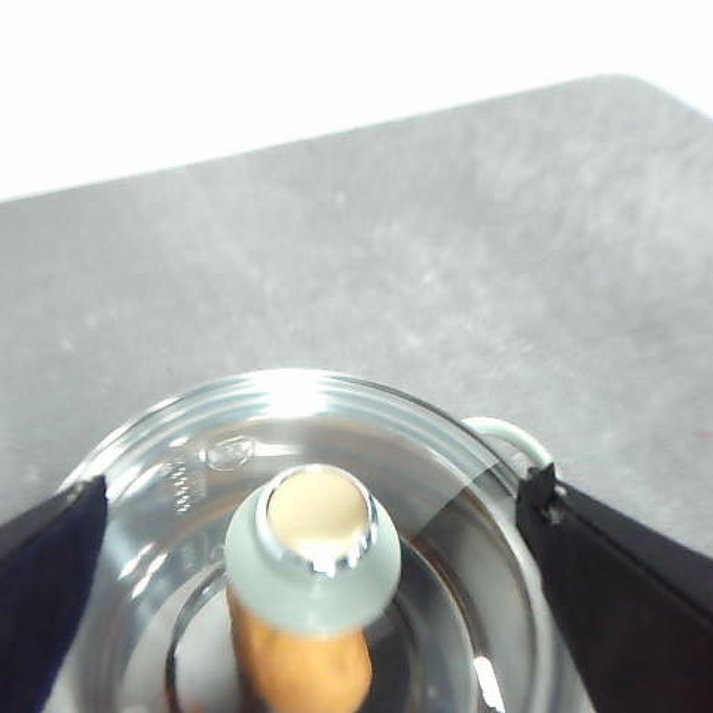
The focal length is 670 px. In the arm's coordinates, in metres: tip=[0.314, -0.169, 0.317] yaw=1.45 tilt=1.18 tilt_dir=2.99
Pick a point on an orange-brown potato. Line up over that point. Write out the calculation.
Orange-brown potato: at (297, 670)
Going straight down, the gripper lands: below the picture
Gap right in the picture ≈ 0.005 m
Gap up in the picture ≈ 0.045 m
Picture right, in the arm's axes = (cos(yaw), sin(yaw)) = (cos(1.45), sin(1.45)) = (0.121, 0.993)
Picture up, in the arm's axes = (-sin(yaw), cos(yaw)) = (-0.993, 0.121)
Move = gap right · picture right + gap up · picture up = 0.005 · (0.121, 0.993) + 0.045 · (-0.993, 0.121) = (-0.044, 0.010) m
New position = tip + move = (0.314, -0.169) + (-0.044, 0.010) = (0.270, -0.159) m
Distance to move = √((-0.044)² + 0.010²) = 0.045 m
Lined up before moving (within 0.02 m)? 0.045 ≥ 0.02, so no
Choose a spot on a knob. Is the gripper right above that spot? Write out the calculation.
Knob: at (312, 551)
Going straight down, the gripper lands: below the picture
Gap right in the picture ≈ 0.005 m
Gap up in the picture ≈ 0.048 m
Picture right, in the arm's axes = (cos(yaw), sin(yaw)) = (cos(1.45), sin(1.45)) = (0.121, 0.993)
Picture up, in the arm's axes = (-sin(yaw), cos(yaw)) = (-0.993, 0.121)
Move = gap right · picture right + gap up · picture up = 0.005 · (0.121, 0.993) + 0.048 · (-0.993, 0.121) = (-0.047, 0.011) m
New position = tip + move = (0.314, -0.169) + (-0.047, 0.011) = (0.267, -0.158) m
Distance to move = √((-0.047)² + 0.011²) = 0.048 m
Lined up (within 0.02 m)? 0.048 ≥ 0.02, so no
